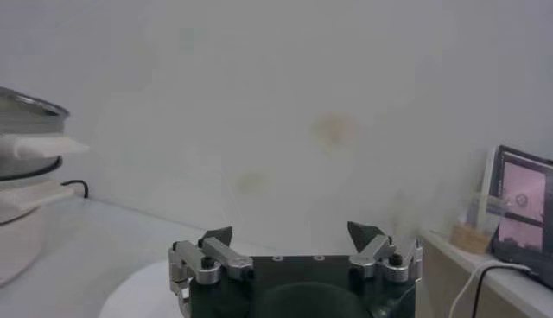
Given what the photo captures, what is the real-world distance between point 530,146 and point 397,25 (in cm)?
42.8

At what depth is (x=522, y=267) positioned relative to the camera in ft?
1.64

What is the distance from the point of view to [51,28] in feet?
2.08

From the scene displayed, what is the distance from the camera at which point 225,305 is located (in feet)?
0.42

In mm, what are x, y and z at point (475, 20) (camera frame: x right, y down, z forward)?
(436, -318, 623)

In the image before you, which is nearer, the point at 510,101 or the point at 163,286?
the point at 163,286

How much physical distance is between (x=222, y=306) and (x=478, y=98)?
743 millimetres

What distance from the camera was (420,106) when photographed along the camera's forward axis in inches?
25.62

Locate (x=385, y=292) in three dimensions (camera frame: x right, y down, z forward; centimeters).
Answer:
(5.3, 6.4, 14.1)

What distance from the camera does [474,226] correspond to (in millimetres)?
568

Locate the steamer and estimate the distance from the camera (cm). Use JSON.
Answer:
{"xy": [26, 199], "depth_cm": 30.6}

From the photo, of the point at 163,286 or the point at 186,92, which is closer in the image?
the point at 163,286

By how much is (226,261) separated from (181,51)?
606 millimetres

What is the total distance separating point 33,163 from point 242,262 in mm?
335

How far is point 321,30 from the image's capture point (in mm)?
628

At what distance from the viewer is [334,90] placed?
645 mm

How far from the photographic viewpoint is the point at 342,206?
2.246 ft
